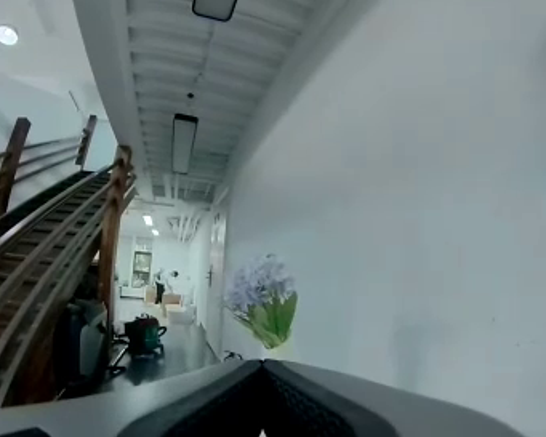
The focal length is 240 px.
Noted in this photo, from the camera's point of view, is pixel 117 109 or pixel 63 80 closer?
pixel 117 109

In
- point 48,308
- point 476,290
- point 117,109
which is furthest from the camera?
point 117,109

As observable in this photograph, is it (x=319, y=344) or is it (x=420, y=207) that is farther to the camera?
(x=319, y=344)

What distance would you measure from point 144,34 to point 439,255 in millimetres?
2000

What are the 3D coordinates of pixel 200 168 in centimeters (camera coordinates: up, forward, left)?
(71.3, 331.3, 101.2)

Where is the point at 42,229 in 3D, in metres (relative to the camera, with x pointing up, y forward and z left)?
(-0.058, 1.834, 2.294)

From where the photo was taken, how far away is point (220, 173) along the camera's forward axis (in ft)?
11.027

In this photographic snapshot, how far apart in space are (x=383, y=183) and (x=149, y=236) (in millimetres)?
4251

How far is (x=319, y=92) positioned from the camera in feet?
3.620

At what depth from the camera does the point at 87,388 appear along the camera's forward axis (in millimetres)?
1360

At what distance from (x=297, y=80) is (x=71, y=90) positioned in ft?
12.354

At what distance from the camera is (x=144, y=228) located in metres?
4.057

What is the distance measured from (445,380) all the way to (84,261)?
8.068 ft

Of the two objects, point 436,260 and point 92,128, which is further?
point 92,128

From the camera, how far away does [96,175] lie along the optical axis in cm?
174.2

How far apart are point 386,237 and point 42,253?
1604 millimetres

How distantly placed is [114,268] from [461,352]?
108.12 inches

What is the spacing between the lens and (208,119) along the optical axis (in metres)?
2.325

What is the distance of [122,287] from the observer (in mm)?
3732

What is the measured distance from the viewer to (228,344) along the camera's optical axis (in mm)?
2155

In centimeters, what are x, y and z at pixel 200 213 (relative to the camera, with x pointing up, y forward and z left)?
(9.4, 406.7, 124.5)

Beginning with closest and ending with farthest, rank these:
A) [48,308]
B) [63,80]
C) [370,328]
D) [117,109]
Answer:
[370,328]
[48,308]
[117,109]
[63,80]

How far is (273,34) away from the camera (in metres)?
1.387
